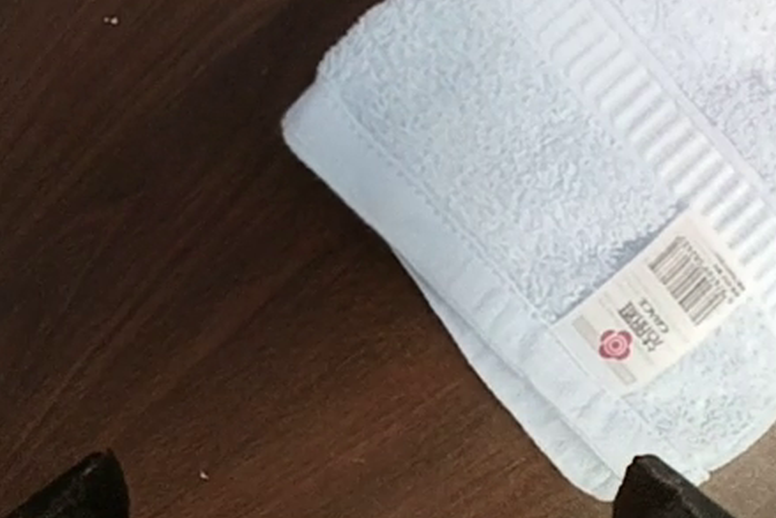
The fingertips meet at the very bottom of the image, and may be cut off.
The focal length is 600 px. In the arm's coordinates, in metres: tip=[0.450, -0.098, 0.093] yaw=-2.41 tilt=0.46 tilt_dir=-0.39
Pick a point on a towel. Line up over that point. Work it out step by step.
Towel: at (623, 128)
Spot straight below the gripper: (428, 363)
Gap right in the picture ≈ 0.054 m
Gap up in the picture ≈ 0.069 m
Picture right, in the arm's axes = (cos(yaw), sin(yaw)) = (cos(-2.41), sin(-2.41)) = (-0.744, -0.668)
Picture up, in the arm's axes = (-sin(yaw), cos(yaw)) = (0.668, -0.744)
Move = gap right * picture right + gap up * picture up = 0.054 * (-0.744, -0.668) + 0.069 * (0.668, -0.744) = (0.006, -0.087) m
Target = tip + move = (0.450, -0.098) + (0.006, -0.087) = (0.456, -0.185) m
Length of the move = sqrt(0.006^2 + (-0.087)^2) = 0.087 m
Lined up already (within 0.02 m)? 0.087 >= 0.02, so no
